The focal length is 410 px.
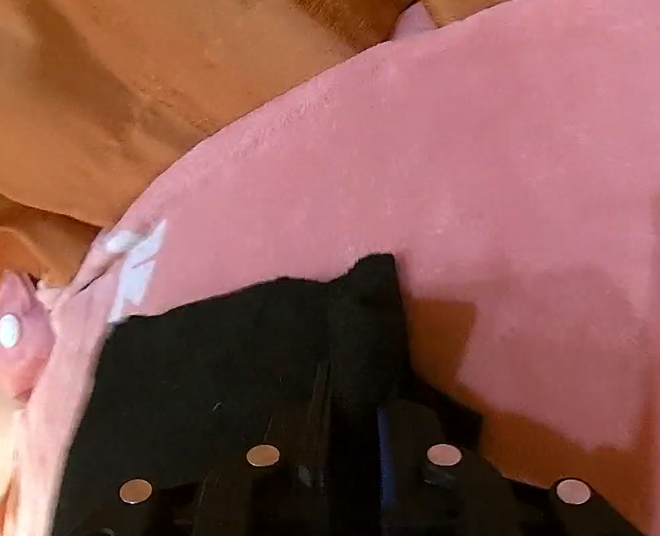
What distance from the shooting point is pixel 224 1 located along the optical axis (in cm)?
18.2

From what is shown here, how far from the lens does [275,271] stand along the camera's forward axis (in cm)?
17.6

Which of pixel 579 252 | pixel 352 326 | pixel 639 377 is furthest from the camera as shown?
pixel 352 326

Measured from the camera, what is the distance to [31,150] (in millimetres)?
257

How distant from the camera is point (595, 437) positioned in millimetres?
71

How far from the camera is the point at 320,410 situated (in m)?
0.098

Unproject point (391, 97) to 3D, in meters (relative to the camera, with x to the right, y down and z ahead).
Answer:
(0.026, -0.075, 0.169)

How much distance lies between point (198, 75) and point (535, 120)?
19.9 centimetres

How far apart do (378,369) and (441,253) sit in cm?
4.0

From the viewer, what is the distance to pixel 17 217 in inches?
14.43

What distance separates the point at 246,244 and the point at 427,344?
0.117m

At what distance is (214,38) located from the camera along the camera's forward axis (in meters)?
0.203

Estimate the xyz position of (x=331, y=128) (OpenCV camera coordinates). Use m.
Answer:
(0.000, -0.067, 0.192)

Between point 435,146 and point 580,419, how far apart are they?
0.104 metres

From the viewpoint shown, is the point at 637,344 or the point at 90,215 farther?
the point at 90,215

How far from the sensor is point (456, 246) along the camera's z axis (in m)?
0.119

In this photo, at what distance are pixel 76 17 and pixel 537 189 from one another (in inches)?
10.13

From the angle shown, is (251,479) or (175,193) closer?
(251,479)

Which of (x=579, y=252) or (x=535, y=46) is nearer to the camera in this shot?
(x=579, y=252)

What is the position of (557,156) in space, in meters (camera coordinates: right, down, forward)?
(0.066, -0.033, 0.105)

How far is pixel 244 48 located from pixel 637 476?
9.96 inches

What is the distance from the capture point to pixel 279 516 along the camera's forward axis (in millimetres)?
66

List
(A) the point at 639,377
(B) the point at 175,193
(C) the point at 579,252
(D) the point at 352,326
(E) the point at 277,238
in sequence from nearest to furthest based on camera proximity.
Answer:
(A) the point at 639,377 → (C) the point at 579,252 → (D) the point at 352,326 → (E) the point at 277,238 → (B) the point at 175,193
